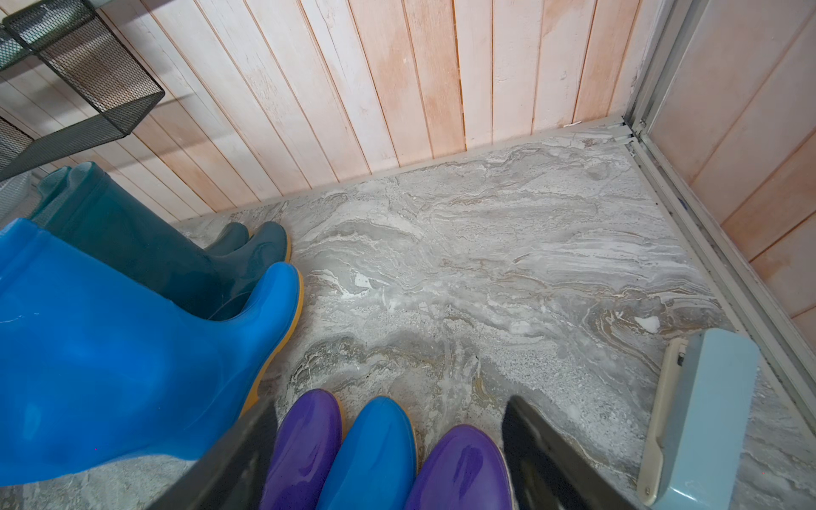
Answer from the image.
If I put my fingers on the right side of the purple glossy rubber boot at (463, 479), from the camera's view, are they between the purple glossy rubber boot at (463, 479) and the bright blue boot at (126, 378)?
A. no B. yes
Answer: A
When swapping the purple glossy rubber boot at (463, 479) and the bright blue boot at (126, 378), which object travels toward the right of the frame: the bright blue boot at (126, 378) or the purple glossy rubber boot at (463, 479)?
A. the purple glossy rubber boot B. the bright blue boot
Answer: B
